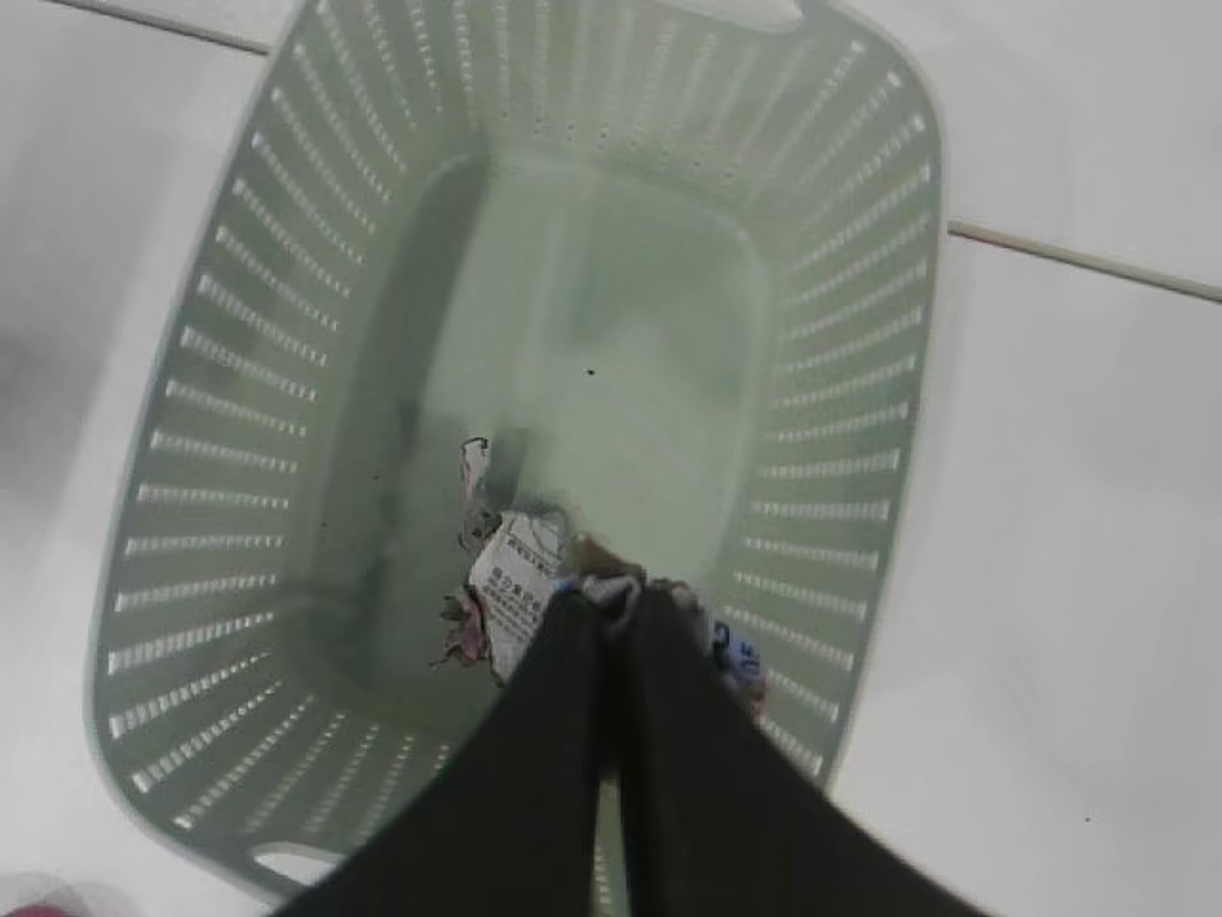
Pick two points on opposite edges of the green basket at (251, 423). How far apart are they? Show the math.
Physical size ~ 15.9 cm
Opposite edges: (151, 388), (900, 505)
Size in the image = sqrt((900 - 151)**2 + (505 - 388)**2) = 758 px
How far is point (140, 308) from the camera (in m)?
0.284
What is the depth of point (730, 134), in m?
0.272
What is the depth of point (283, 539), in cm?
27.2
